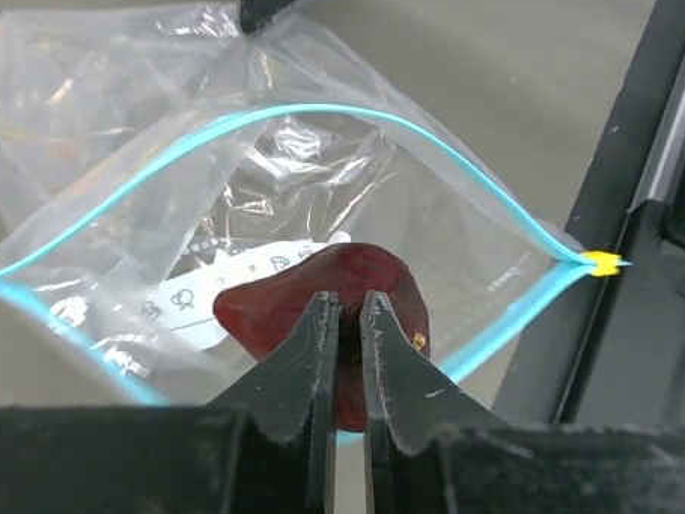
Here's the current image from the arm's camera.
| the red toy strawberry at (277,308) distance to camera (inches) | 6.4 |
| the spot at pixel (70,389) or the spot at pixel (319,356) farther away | spot at pixel (70,389) |
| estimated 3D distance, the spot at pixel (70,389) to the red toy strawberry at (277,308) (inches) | 6.6 |
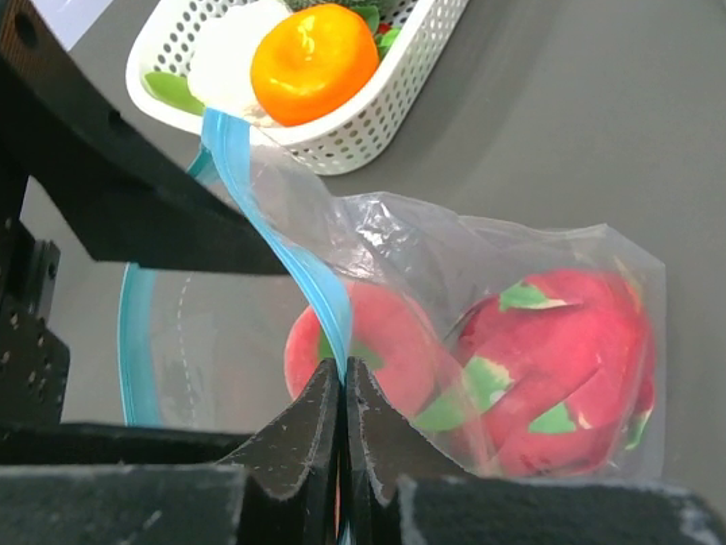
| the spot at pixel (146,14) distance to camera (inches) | 23.9 |
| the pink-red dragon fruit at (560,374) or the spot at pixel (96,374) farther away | spot at pixel (96,374) |
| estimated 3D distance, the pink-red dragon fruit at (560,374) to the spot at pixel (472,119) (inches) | 9.4 |
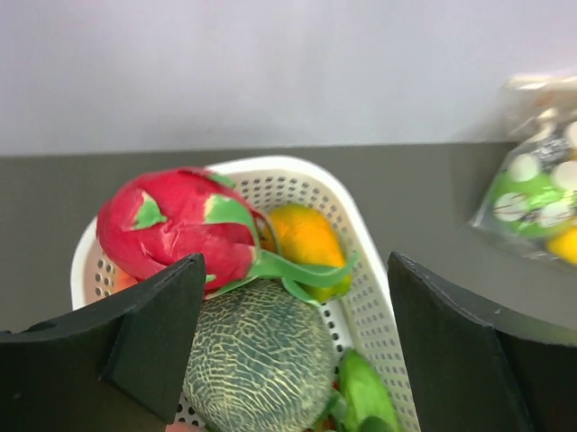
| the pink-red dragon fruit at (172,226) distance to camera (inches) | 8.9 |
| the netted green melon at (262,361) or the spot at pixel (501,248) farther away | spot at pixel (501,248) |
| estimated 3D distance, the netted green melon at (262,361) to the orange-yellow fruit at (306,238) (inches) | 4.6 |
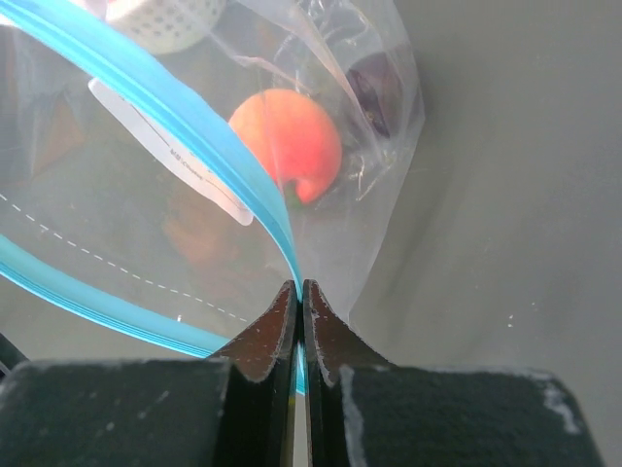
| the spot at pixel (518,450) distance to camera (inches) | 1.2 |
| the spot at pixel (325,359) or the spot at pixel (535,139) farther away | spot at pixel (535,139) |
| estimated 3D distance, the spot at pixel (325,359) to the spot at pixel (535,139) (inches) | 9.2 |
